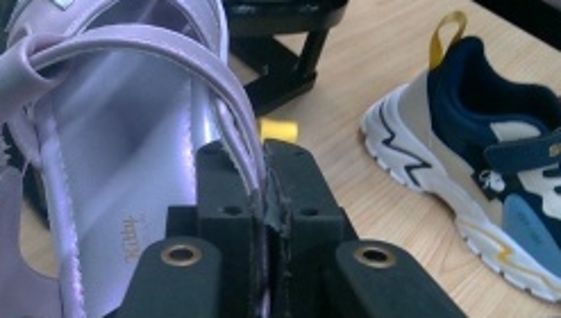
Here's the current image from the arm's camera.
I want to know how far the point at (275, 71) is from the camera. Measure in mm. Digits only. 440
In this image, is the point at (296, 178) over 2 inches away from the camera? Yep
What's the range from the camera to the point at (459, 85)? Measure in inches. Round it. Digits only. 14
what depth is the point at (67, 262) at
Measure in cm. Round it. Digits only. 12
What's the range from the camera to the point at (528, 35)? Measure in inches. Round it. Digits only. 24
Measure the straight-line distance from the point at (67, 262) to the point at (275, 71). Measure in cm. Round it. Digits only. 34
